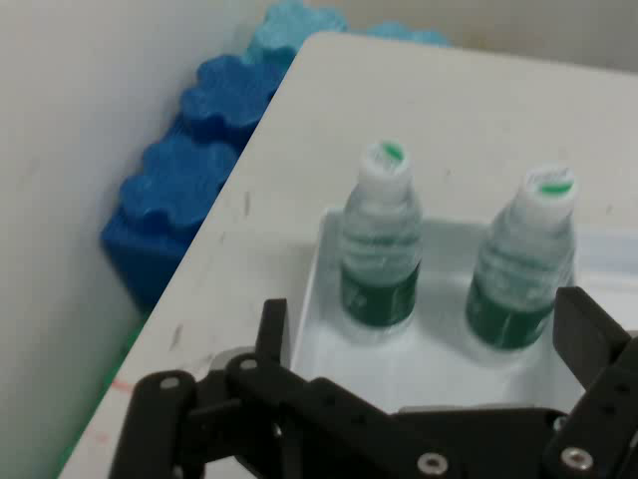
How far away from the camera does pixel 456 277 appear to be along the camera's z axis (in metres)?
0.510

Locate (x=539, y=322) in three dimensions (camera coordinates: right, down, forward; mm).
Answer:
(149, 57, 412)

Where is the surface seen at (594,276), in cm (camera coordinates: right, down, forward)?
(20.0, 2.8, 44.4)

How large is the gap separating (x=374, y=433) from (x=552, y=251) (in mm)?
288

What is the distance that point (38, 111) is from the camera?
1.888 feet

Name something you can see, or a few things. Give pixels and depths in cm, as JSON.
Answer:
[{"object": "box", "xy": [315, 288], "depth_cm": 46.6}]

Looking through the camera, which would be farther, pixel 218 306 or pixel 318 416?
pixel 218 306

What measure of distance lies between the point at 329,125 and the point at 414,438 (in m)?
0.585

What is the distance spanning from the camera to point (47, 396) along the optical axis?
67.4cm

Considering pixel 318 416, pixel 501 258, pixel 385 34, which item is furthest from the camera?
pixel 385 34

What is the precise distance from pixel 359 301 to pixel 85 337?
419 mm

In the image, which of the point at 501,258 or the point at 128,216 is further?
the point at 128,216

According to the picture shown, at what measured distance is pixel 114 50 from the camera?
0.656 meters

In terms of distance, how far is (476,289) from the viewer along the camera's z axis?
1.381 ft

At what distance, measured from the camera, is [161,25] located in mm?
726

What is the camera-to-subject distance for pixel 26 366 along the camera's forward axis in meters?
0.633

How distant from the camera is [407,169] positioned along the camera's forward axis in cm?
36.2

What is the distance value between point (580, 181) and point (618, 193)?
3.5 centimetres
